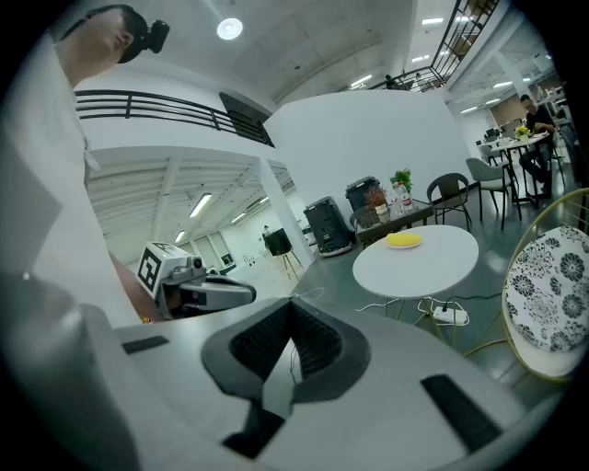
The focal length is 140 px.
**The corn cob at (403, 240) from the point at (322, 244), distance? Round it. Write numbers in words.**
two hundred twenty-one centimetres

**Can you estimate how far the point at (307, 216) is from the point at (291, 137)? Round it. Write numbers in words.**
two hundred six centimetres

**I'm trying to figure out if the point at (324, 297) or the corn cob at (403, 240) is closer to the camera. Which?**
the corn cob at (403, 240)

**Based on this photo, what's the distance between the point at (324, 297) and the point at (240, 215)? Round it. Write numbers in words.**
five hundred twenty-four centimetres

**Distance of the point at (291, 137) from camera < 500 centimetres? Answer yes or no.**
yes

